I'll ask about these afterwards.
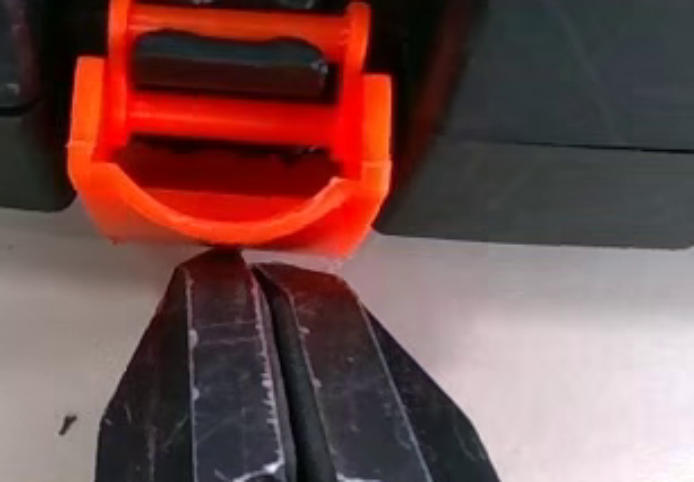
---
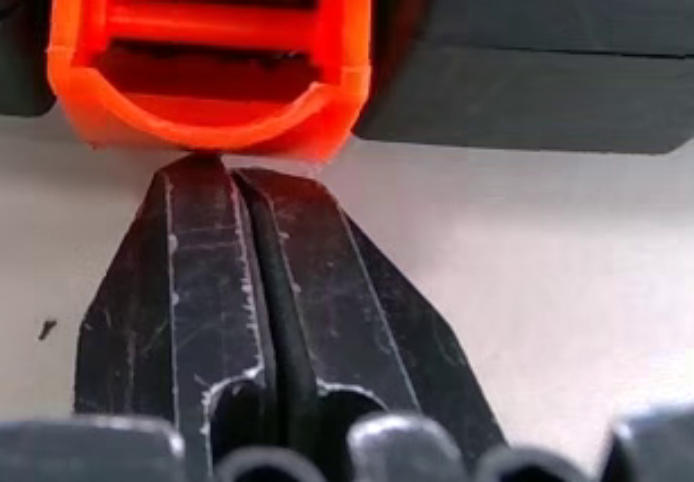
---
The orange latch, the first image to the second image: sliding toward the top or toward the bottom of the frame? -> toward the top
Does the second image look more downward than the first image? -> yes
